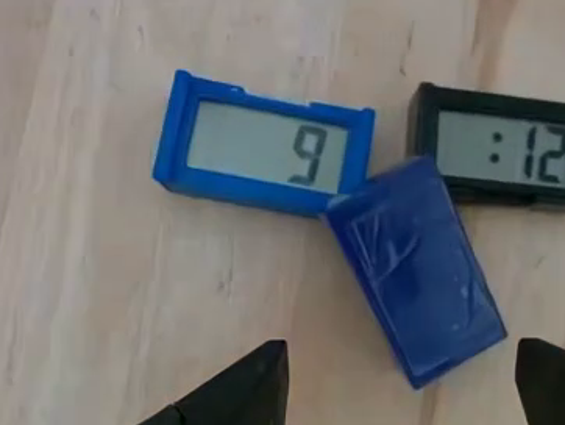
How long does the blue clock near [266, 142] measure from end to end? No need to be exact.

Roughly 63 millimetres.

How far is the black clock near [506, 146] from me, looking through this camera? No need to be exact.

171 millimetres or so.

How far from the dark blue block near [415, 291] is the blue clock near [266, 142]? No need to be exact.

65 millimetres or so.

I'm about to grab the blue clock near [266, 142]. How wide is it? No need to be exact.

My estimate is 34 millimetres.

